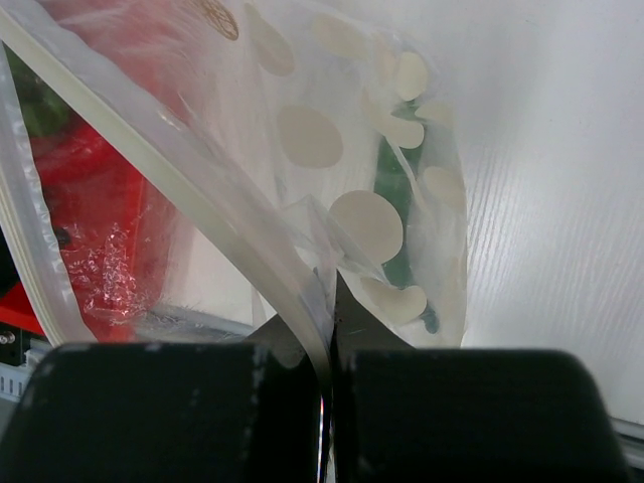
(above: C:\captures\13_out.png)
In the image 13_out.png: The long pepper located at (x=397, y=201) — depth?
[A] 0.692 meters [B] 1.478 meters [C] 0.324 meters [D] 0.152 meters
C
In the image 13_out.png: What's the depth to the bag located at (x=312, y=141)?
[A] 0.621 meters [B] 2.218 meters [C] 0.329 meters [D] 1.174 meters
C
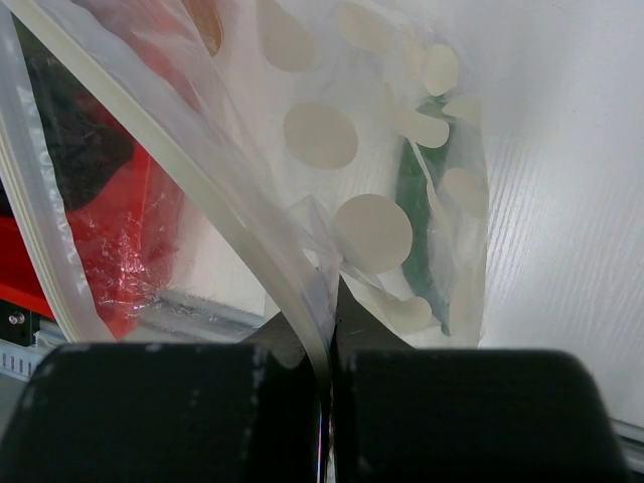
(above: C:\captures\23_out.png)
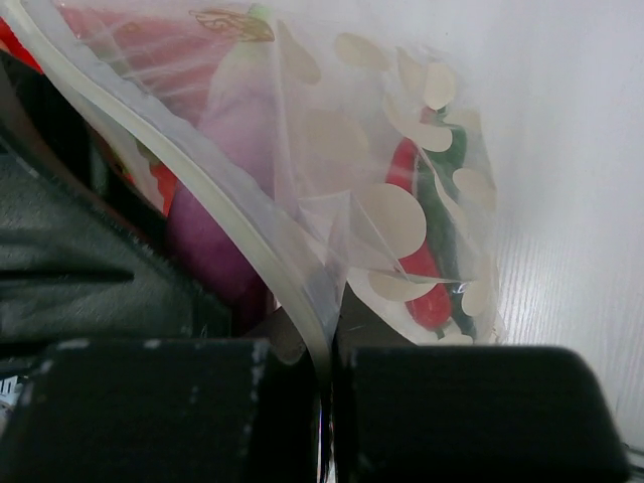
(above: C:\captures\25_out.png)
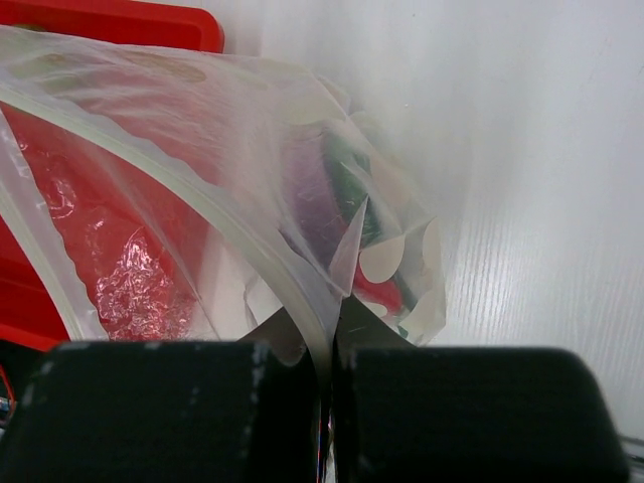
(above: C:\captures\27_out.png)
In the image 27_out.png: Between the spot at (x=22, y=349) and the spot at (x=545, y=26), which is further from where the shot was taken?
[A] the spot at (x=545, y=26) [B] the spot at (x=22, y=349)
B
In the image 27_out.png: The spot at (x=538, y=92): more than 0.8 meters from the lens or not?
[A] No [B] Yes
A
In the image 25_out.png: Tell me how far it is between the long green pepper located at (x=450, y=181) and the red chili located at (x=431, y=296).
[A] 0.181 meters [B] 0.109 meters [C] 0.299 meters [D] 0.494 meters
B
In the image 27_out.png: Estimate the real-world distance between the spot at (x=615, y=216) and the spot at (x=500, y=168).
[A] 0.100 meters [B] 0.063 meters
A
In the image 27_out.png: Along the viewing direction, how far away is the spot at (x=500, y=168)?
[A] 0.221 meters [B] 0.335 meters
B
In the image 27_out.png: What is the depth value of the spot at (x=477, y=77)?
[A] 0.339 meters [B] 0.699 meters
A
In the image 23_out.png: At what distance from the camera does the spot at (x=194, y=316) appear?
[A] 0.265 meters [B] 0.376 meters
B
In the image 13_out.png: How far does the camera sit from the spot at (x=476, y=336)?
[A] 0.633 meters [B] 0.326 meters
B
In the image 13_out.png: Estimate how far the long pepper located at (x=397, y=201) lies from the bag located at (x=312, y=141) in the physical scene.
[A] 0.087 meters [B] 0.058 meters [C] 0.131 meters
A
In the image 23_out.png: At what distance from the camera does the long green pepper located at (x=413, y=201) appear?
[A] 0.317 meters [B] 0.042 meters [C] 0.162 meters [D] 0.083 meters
A
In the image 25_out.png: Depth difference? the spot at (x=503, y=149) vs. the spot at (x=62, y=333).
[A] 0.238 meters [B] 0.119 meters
A
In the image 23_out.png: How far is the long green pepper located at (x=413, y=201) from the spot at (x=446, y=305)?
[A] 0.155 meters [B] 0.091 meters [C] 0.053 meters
B
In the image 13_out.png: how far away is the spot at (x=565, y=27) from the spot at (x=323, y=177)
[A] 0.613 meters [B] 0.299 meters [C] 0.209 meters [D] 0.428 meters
C
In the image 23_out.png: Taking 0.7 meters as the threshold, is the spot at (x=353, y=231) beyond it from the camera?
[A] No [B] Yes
A
